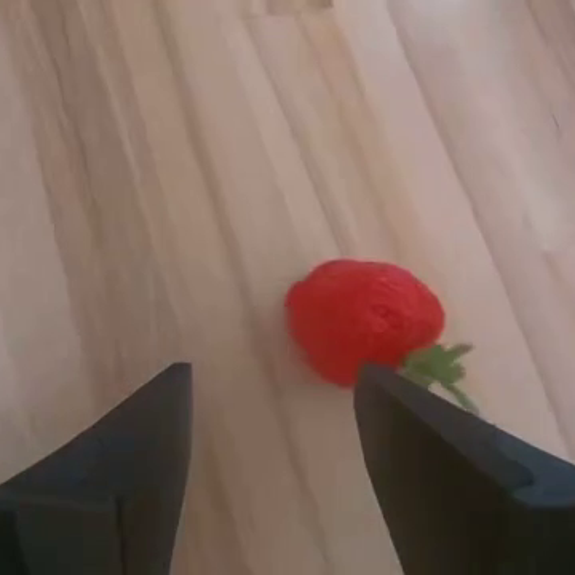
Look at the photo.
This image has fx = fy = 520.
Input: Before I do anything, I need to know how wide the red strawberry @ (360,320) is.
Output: I'd put it at 3.9 cm.
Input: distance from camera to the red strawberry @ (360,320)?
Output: Approximately 13.8 cm.
